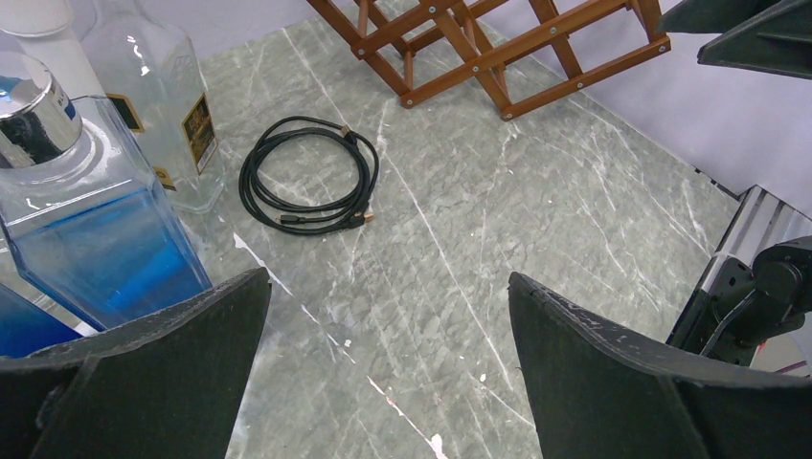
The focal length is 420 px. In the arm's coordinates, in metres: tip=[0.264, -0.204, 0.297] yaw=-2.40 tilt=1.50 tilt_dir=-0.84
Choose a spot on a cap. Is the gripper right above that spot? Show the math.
Cap: pixel (40, 120)
Where the gripper would land: (346, 423)
Offset right in the image: about -0.123 m
Offset up in the image: about 0.037 m
Image right, in the arm's axes = (cos(yaw), sin(yaw)) = (cos(-2.40), sin(-2.40)) = (-0.737, -0.675)
Image up, in the arm's axes = (-sin(yaw), cos(yaw)) = (0.675, -0.737)
Move = offset right * image right + offset up * image up = -0.123 * (-0.737, -0.675) + 0.037 * (0.675, -0.737) = (0.116, 0.056) m
Target = tip + move = (0.264, -0.204) + (0.116, 0.056) = (0.380, -0.148) m
Distance to move = sqrt(0.116^2 + 0.056^2) = 0.129 m
Lined up (within 0.02 m)? 0.129 >= 0.02, so no
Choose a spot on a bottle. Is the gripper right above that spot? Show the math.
Bottle: pixel (139, 52)
Where the gripper would land: (346, 423)
Offset right in the image: about -0.186 m
Offset up in the image: about 0.211 m
Image right, in the arm's axes = (cos(yaw), sin(yaw)) = (cos(-2.40), sin(-2.40)) = (-0.737, -0.675)
Image up, in the arm's axes = (-sin(yaw), cos(yaw)) = (0.675, -0.737)
Move = offset right * image right + offset up * image up = -0.186 * (-0.737, -0.675) + 0.211 * (0.675, -0.737) = (0.280, -0.030) m
Target = tip + move = (0.264, -0.204) + (0.280, -0.030) = (0.544, -0.234) m
Distance to move = sqrt(0.280^2 + (-0.030)^2) = 0.282 m
Lined up (within 0.02 m)? 0.282 >= 0.02, so no
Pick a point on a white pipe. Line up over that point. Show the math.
White pipe: pixel (34, 19)
Where the gripper would land: (346, 423)
Offset right in the image: about -0.180 m
Offset up in the image: about 0.129 m
Image right, in the arm's axes = (cos(yaw), sin(yaw)) = (cos(-2.40), sin(-2.40)) = (-0.737, -0.675)
Image up, in the arm's axes = (-sin(yaw), cos(yaw)) = (0.675, -0.737)
Move = offset right * image right + offset up * image up = -0.180 * (-0.737, -0.675) + 0.129 * (0.675, -0.737) = (0.220, 0.026) m
Target = tip + move = (0.264, -0.204) + (0.220, 0.026) = (0.484, -0.178) m
Distance to move = sqrt(0.220^2 + 0.026^2) = 0.222 m
Lined up before the move (within 0.02 m)? 0.222 >= 0.02, so no
